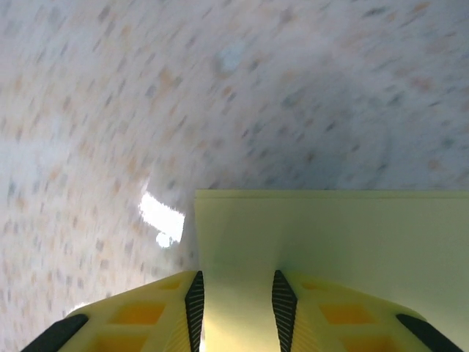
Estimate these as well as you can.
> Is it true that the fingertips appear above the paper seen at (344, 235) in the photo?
no
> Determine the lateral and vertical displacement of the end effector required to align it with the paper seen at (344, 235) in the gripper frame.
right: 3.1 centimetres / up: 1.9 centimetres
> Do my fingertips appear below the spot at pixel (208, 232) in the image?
yes
